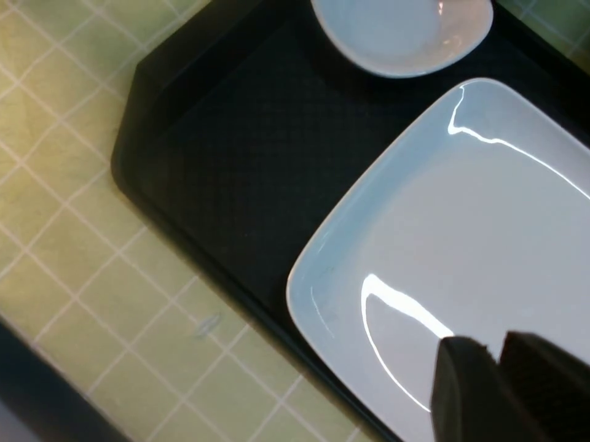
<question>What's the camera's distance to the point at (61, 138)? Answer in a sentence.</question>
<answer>The distance between the lens and the point at (61, 138) is 38.7 centimeters.</answer>
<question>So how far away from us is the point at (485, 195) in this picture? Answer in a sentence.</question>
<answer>The z-distance from the camera to the point at (485, 195) is 39.1 centimeters.</answer>
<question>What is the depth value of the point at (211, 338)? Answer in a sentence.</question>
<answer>The range from the camera to the point at (211, 338) is 35.7 centimeters.</answer>
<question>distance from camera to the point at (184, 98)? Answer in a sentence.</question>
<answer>The camera sees the point at (184, 98) at a depth of 38.7 centimeters.</answer>
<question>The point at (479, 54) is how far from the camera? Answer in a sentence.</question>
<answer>The image puts the point at (479, 54) at a depth of 41.7 centimeters.</answer>
